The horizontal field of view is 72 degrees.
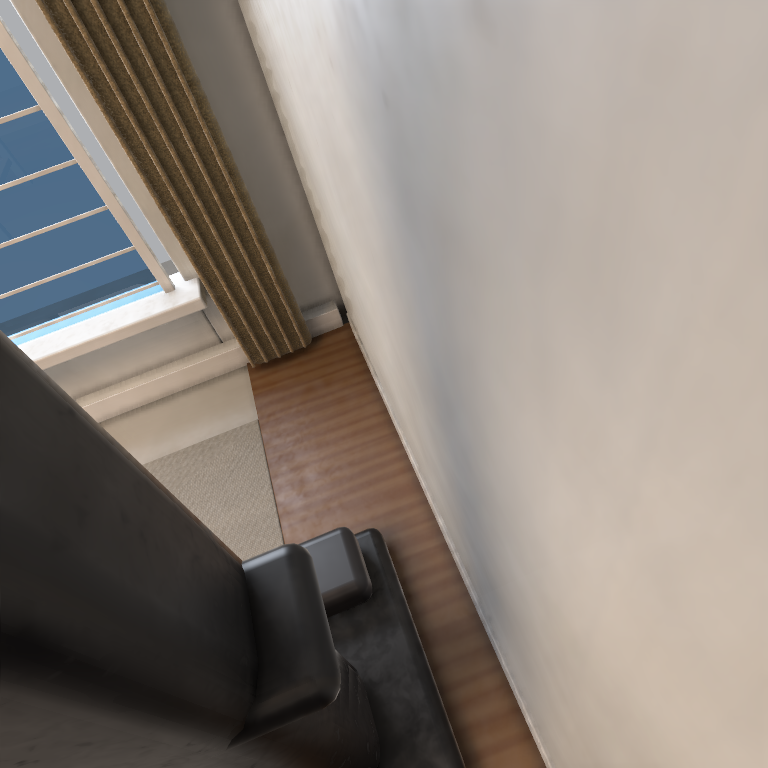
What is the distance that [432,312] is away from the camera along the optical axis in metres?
0.464

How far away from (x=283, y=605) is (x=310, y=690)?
0.321 ft

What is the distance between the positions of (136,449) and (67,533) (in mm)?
1650

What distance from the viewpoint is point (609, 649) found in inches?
13.15

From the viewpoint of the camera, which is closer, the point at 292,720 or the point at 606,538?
the point at 606,538

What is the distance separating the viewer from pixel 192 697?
0.469 m

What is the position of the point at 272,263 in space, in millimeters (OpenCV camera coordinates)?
(-357, -385, 1685)

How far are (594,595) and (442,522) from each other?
103.7 centimetres

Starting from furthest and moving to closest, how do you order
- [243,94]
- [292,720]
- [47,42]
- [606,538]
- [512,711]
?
[243,94]
[47,42]
[512,711]
[292,720]
[606,538]

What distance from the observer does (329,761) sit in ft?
2.618

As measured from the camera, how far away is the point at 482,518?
65.4cm

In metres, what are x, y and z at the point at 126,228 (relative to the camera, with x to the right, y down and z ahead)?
(-0.761, -0.460, 1.558)

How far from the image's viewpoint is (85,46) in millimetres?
1169

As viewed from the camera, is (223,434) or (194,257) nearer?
(194,257)

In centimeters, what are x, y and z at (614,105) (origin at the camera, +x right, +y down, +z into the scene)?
(6.0, -7.2, 13.7)

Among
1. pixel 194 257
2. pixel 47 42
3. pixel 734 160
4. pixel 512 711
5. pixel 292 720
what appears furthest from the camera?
pixel 194 257

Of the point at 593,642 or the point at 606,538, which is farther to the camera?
the point at 593,642

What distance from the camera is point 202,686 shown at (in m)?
0.479

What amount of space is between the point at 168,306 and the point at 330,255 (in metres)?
0.546

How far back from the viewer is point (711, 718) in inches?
8.85

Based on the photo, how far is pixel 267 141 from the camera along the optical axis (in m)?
1.540

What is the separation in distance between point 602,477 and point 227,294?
5.327 feet

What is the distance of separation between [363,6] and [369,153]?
15.1cm
